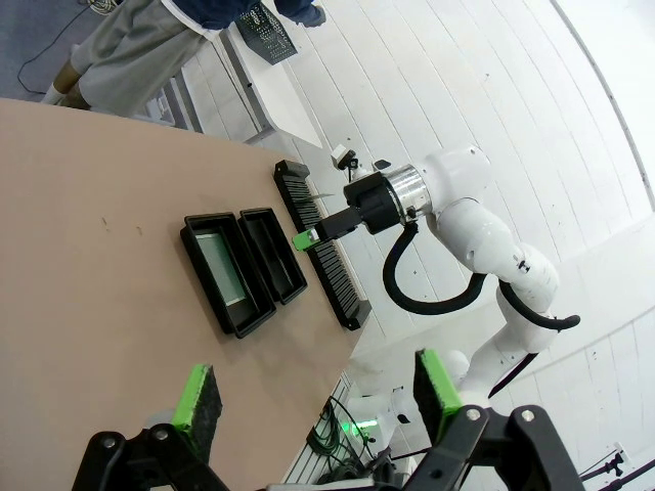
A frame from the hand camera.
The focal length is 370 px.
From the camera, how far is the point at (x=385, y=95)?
approx. 2.01 meters
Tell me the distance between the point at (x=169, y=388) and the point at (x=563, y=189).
approx. 2.11 meters
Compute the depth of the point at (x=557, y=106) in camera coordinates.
approx. 1.72 meters
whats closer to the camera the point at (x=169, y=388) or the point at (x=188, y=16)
the point at (x=169, y=388)
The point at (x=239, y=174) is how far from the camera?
approx. 0.78 meters
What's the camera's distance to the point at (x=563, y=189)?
approx. 1.76 meters
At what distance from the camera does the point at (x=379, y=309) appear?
approx. 2.15 meters
